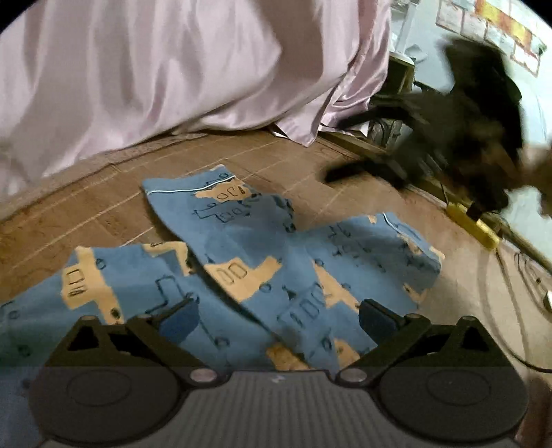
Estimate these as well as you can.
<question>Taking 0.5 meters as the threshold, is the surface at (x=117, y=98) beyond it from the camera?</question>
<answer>No</answer>
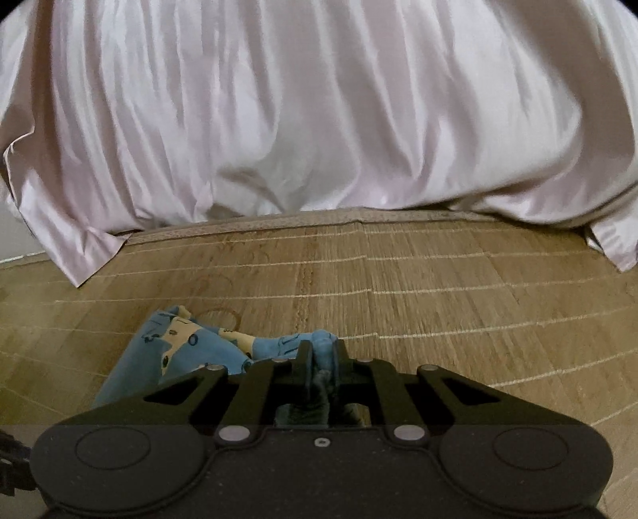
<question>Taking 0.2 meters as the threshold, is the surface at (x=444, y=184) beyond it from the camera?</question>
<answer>Yes</answer>
